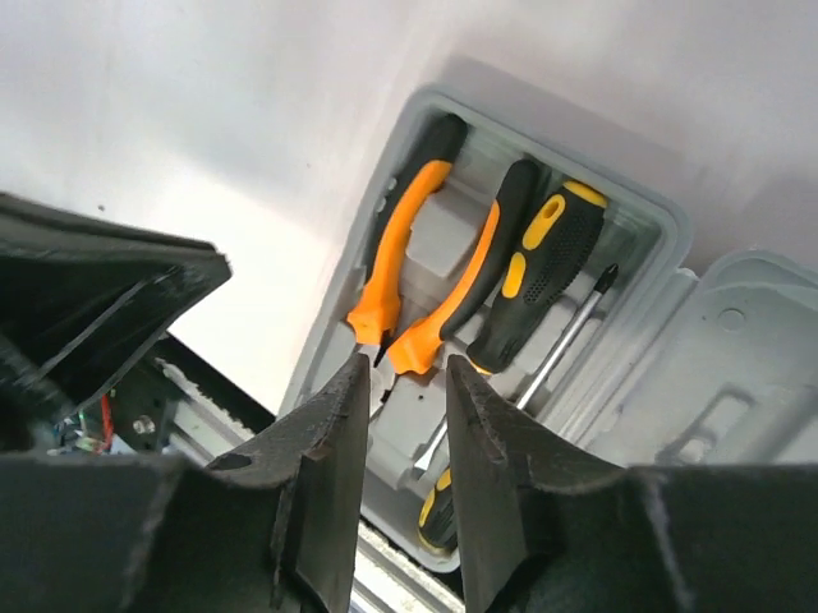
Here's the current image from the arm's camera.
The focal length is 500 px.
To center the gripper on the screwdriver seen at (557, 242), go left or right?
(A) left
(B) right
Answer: B
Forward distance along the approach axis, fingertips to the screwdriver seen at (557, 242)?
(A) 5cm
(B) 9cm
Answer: A
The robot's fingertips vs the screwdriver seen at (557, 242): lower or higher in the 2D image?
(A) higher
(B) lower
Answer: B
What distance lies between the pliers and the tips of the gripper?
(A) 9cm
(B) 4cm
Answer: A
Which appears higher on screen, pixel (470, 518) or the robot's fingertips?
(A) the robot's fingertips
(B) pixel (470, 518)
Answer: A
